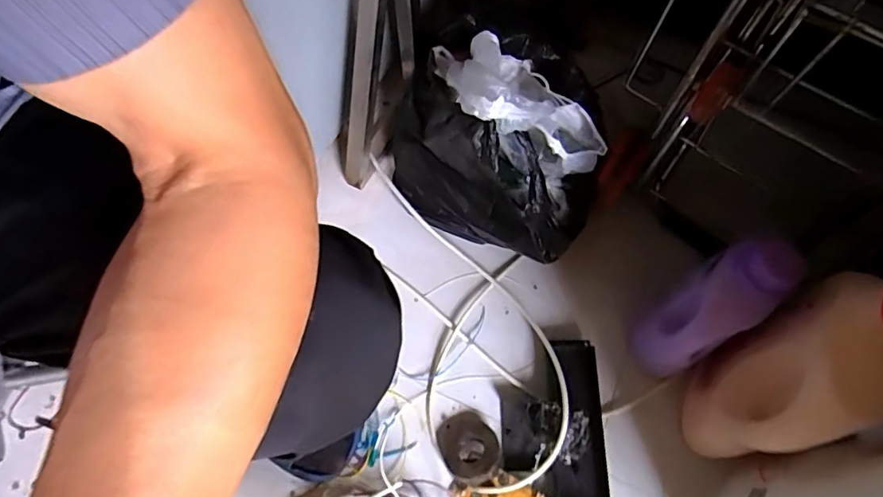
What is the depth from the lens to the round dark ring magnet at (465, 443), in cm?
63.7
